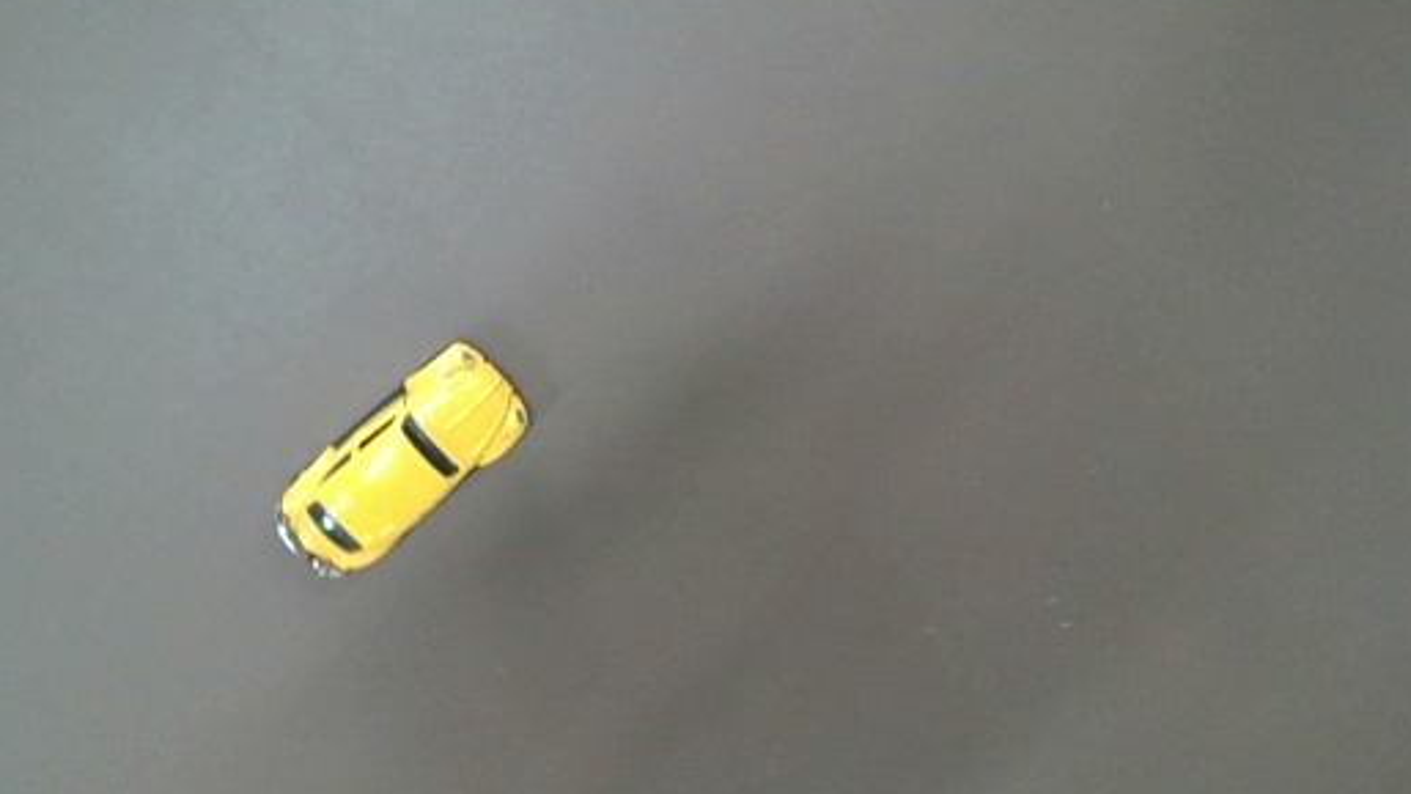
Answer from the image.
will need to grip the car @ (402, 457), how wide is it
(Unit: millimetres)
Probably around 45 millimetres.

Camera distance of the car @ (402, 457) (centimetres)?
About 41.6 centimetres.

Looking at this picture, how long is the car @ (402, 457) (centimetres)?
Roughly 11.1 centimetres.

